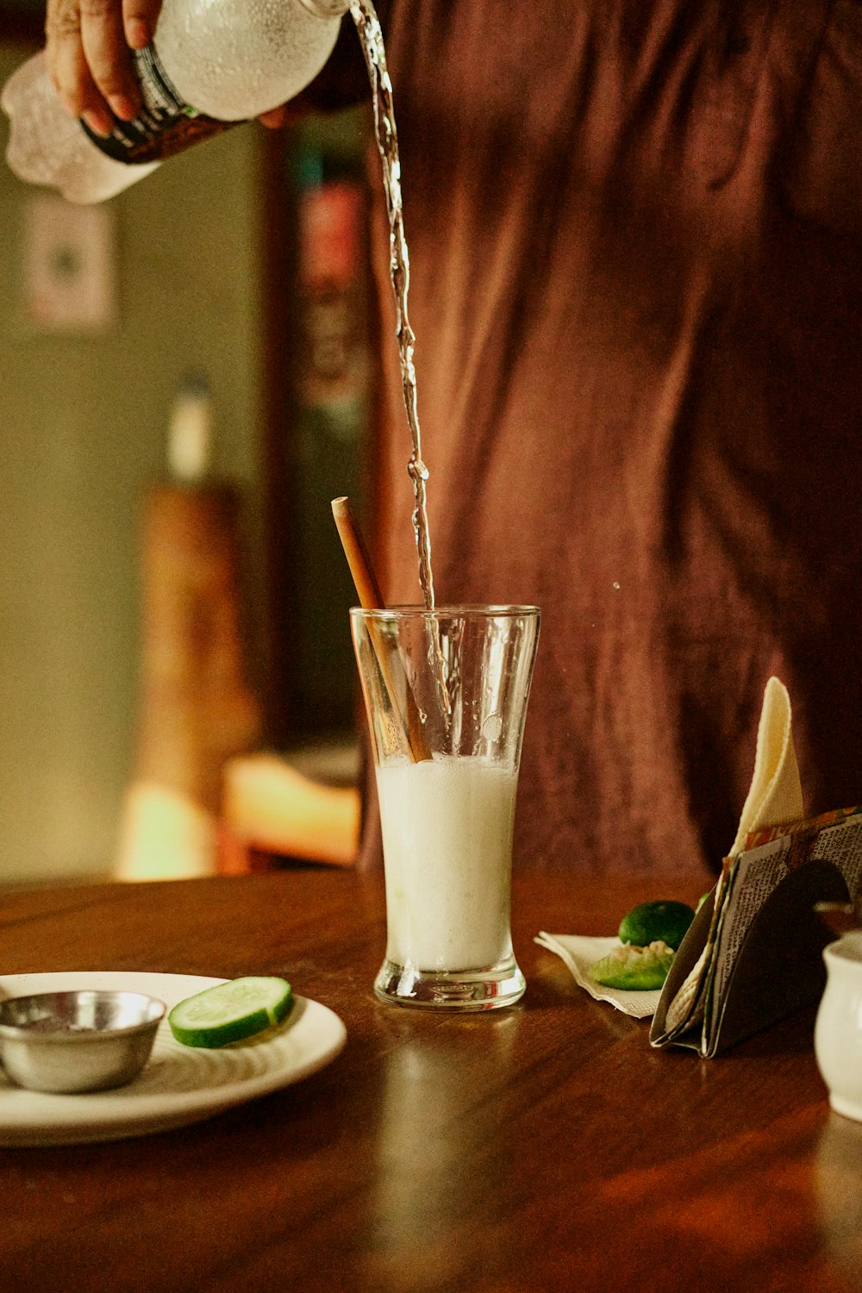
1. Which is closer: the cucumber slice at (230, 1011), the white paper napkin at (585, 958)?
The cucumber slice
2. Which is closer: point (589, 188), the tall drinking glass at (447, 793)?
The tall drinking glass at (447, 793)
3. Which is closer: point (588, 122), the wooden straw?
The wooden straw
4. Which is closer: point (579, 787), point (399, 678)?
Point (399, 678)
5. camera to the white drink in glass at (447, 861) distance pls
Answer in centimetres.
89.8 centimetres
